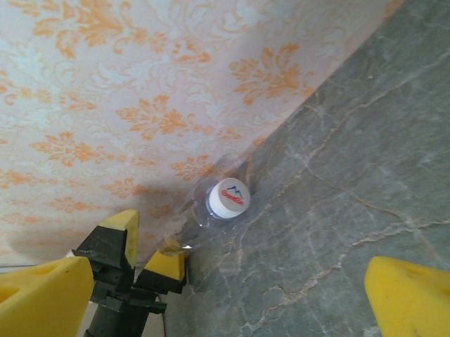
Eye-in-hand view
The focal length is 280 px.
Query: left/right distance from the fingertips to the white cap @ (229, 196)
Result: In the left-right direction, the white cap @ (229, 196) is displaced from the claw by 0.1 cm to the right.
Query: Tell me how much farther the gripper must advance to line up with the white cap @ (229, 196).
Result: The gripper's remaining advance to be level with the white cap @ (229, 196) is 12.5 cm.
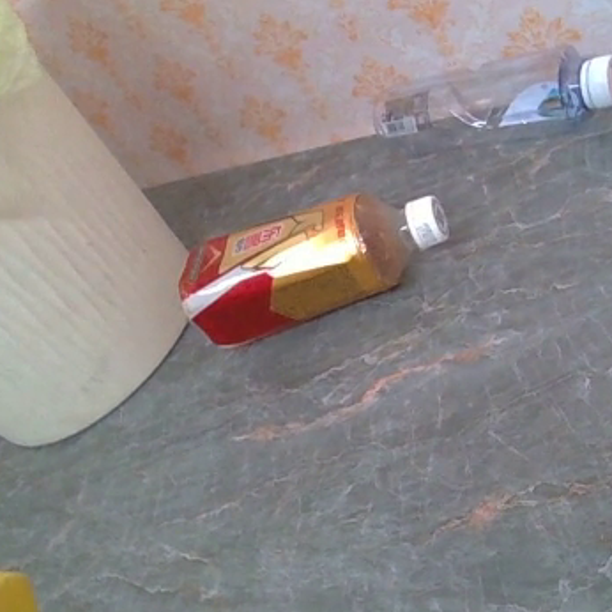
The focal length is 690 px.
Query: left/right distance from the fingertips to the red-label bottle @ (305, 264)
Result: In the left-right direction, the red-label bottle @ (305, 264) is displaced from the claw by 4.7 cm to the left.
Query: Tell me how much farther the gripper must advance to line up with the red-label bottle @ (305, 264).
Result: The gripper's remaining advance to be level with the red-label bottle @ (305, 264) is 34.1 cm.
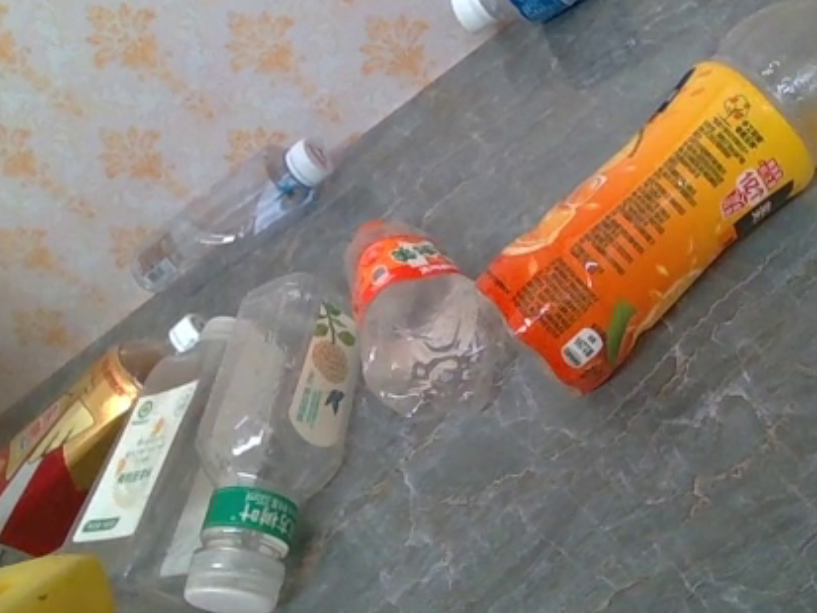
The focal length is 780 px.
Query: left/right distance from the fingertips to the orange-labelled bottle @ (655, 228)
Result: In the left-right direction, the orange-labelled bottle @ (655, 228) is displaced from the claw by 5.7 cm to the right.
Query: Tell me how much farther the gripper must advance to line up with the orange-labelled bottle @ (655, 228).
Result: The gripper's remaining advance to be level with the orange-labelled bottle @ (655, 228) is 19.1 cm.
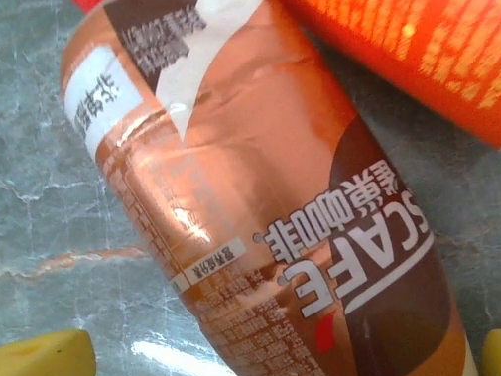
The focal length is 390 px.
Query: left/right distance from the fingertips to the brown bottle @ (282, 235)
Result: In the left-right direction, the brown bottle @ (282, 235) is displaced from the claw by 0.1 cm to the left.
